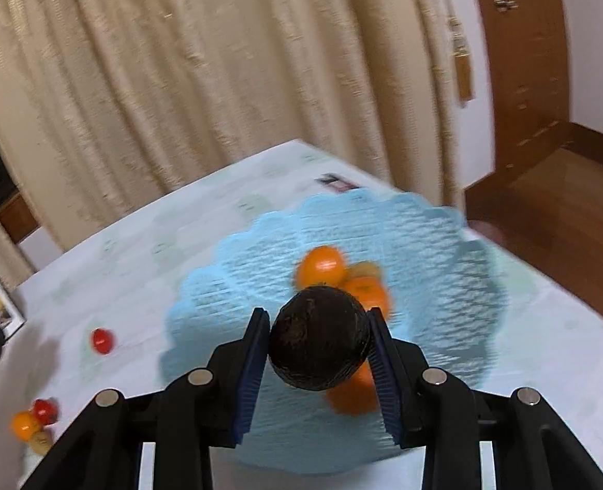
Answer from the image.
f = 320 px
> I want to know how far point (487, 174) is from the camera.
129.8 centimeters
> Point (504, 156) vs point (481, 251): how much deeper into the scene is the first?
112.9 centimeters
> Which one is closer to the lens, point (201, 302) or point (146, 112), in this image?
point (201, 302)
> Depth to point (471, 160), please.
120.8 centimeters
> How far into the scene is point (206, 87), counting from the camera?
58.9 centimeters
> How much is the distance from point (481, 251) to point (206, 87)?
62.0 centimeters
